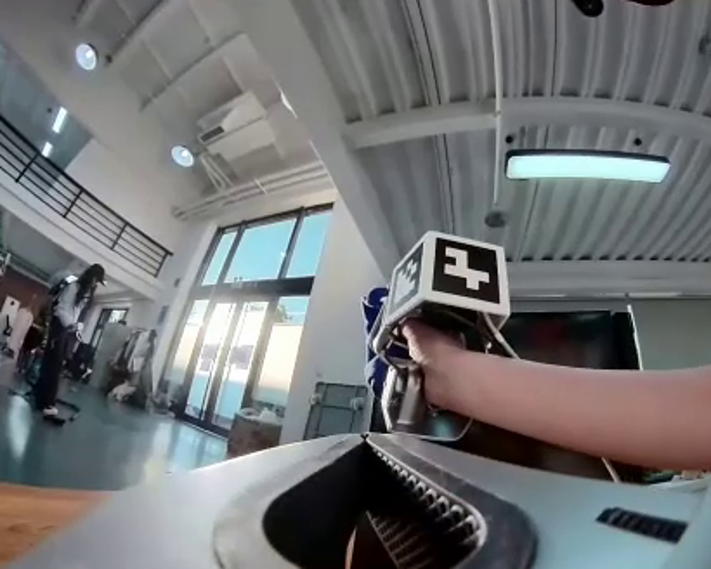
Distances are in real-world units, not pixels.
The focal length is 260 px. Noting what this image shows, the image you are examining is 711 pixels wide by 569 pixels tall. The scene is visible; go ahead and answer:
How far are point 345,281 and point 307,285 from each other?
38.52 inches

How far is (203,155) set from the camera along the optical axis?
204.50 inches

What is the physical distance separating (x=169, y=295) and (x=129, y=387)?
222.3cm

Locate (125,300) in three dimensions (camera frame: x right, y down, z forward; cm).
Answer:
(-641.8, 33.7, 601.0)

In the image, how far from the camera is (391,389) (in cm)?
23.6

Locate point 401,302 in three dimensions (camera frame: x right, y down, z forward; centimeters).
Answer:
(3.7, 1.5, 21.0)

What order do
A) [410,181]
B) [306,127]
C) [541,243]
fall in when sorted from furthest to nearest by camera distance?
[541,243], [410,181], [306,127]

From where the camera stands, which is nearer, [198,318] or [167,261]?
[198,318]

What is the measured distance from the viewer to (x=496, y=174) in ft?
5.502

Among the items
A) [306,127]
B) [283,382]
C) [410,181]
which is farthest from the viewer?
[283,382]

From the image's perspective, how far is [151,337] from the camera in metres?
4.820

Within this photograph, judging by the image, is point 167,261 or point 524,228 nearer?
point 524,228

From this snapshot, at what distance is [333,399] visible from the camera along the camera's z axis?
298.3cm

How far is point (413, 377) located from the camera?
0.745 feet

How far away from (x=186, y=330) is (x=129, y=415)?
6.829 ft

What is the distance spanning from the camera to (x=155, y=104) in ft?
14.814

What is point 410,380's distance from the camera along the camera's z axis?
0.228 m

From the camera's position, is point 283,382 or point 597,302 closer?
point 597,302

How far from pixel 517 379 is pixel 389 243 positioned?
2.770 metres

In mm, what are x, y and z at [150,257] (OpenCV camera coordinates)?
(-5040, -744, 5559)

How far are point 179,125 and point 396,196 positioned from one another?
19.302 feet

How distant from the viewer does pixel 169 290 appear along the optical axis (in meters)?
5.494

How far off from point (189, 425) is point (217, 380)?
983 mm
